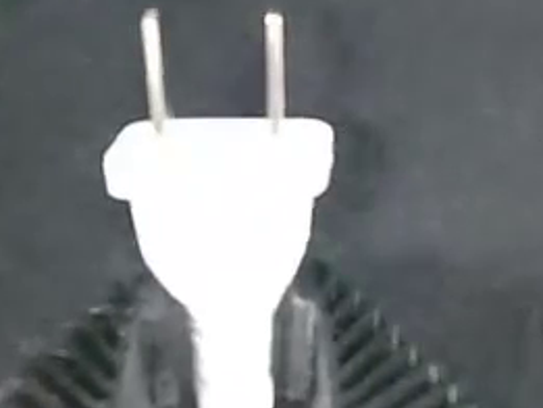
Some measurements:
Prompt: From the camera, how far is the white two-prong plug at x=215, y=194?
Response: It's 11.1 cm away.

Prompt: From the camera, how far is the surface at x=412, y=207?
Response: It's 12.2 cm away.

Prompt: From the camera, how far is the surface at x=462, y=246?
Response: It's 12.4 cm away.

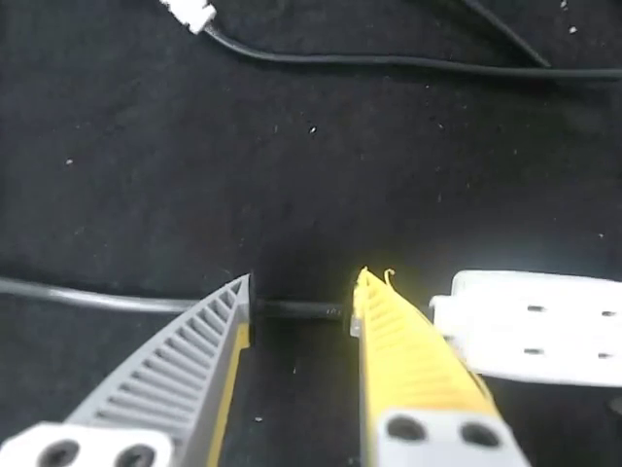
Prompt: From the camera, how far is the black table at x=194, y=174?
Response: It's 13.8 cm away.

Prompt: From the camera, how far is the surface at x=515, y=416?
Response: It's 14.3 cm away.

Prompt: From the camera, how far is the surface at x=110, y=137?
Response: It's 13.7 cm away.

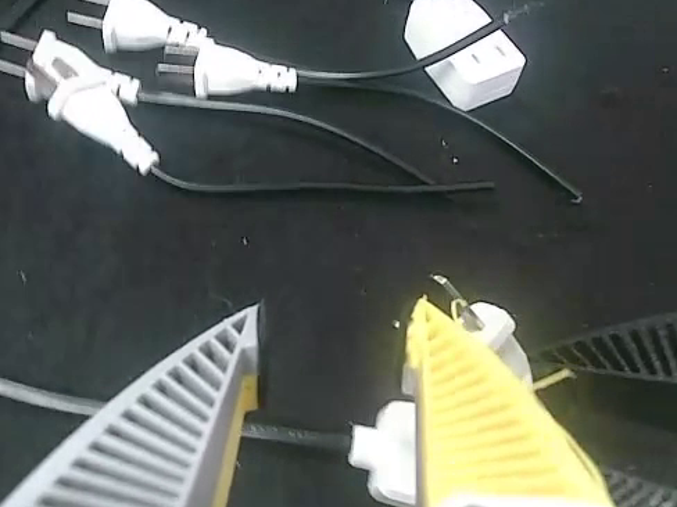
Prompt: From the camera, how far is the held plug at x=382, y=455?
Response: It's 18.6 cm away.

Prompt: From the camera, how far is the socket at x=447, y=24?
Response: It's 25.9 cm away.

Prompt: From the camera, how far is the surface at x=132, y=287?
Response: It's 21.2 cm away.

